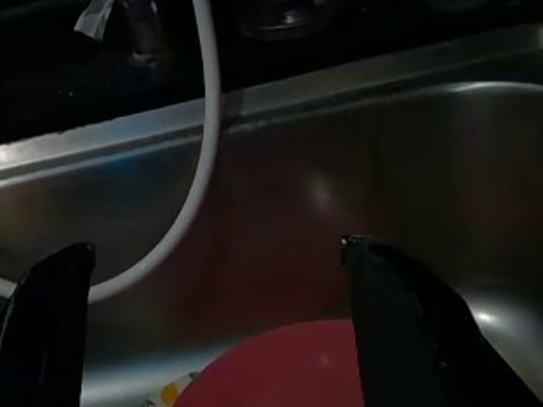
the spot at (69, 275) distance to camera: 9 cm
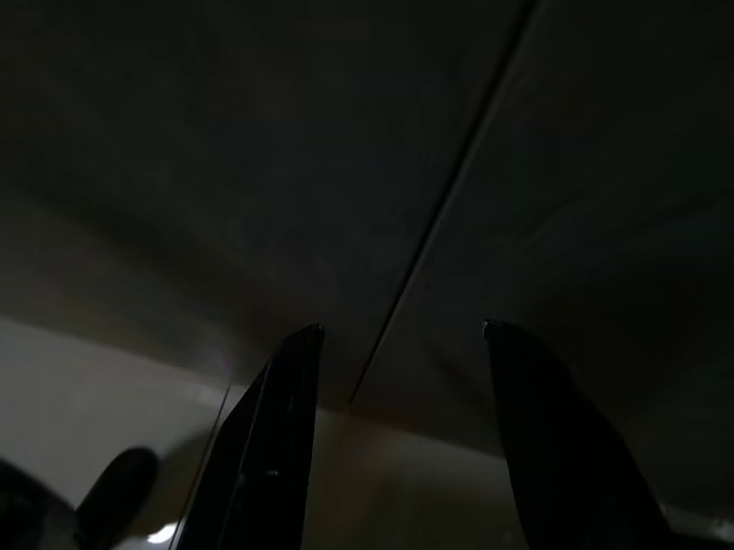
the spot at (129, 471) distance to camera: 57 cm
